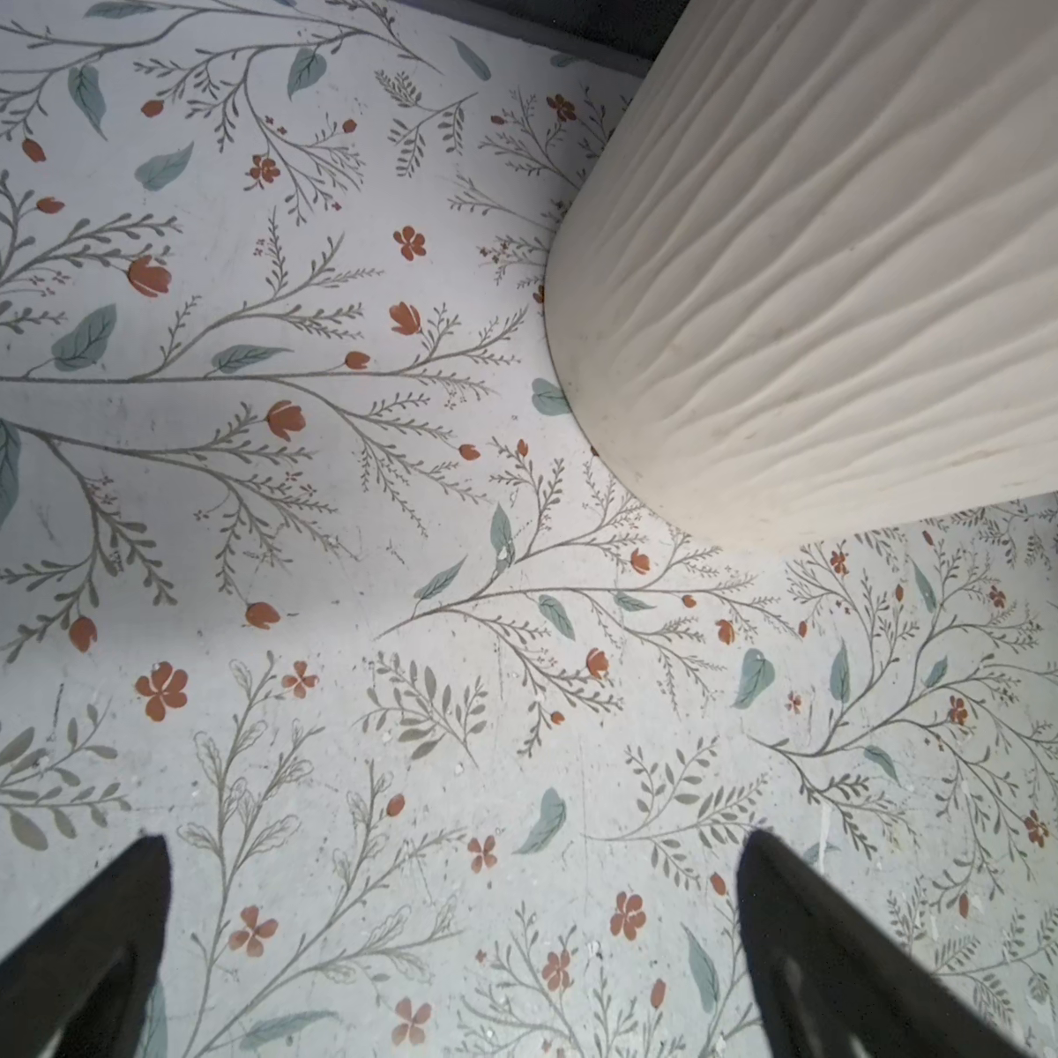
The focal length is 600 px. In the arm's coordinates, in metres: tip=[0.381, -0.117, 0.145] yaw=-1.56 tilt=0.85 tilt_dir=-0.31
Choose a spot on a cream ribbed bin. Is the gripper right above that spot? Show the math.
Cream ribbed bin: pixel (888, 275)
Going straight down, the gripper lands at: (323, 805)
Offset right in the image ≈ 0.119 m
Offset up in the image ≈ 0.128 m
Image right, in the arm's axes = (cos(yaw), sin(yaw)) = (cos(-1.56), sin(-1.56)) = (0.011, -1.000)
Image up, in the arm's axes = (-sin(yaw), cos(yaw)) = (1.000, 0.011)
Move = offset right × image right + offset up × image up = 0.119 × (0.011, -1.000) + 0.128 × (1.000, 0.011) = (0.129, -0.118) m
Goal = tip + move = (0.381, -0.117) + (0.129, -0.118) = (0.510, -0.235) m
Length of the move = √(0.129² + (-0.118)²) = 0.175 m
Lined up (within 0.02 m)? 0.175 ≥ 0.02, so no
